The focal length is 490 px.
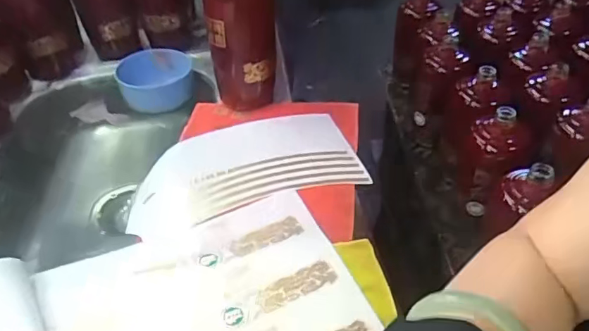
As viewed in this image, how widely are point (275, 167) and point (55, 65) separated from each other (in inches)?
17.87

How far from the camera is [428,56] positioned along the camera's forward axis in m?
0.791

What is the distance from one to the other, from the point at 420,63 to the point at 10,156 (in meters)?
0.751

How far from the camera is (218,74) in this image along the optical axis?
687 mm

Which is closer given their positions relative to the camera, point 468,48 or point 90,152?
point 90,152

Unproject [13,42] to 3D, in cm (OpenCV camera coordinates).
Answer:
(-40.1, -17.5, 69.8)

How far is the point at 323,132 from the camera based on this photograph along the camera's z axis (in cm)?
61.0

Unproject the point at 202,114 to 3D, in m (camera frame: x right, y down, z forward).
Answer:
(-0.119, -0.066, 0.632)

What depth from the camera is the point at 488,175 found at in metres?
0.619

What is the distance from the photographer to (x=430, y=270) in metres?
0.881

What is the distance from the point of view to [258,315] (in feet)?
1.344

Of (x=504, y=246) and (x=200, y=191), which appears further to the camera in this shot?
(x=200, y=191)

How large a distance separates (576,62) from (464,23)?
0.195 m

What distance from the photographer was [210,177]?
542 millimetres

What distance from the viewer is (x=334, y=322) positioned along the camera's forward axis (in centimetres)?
40.0

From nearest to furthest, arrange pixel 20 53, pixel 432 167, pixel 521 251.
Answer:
1. pixel 521 251
2. pixel 20 53
3. pixel 432 167

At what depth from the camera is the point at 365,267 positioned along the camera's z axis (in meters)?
0.446

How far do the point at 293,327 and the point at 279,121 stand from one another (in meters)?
0.299

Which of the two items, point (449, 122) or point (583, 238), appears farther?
point (449, 122)

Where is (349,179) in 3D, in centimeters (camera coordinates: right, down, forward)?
(6.1, 1.5, 53.8)

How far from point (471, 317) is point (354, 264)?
188mm

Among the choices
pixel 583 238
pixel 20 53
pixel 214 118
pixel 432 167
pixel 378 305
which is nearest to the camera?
pixel 583 238

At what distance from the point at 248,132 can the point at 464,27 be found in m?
0.493
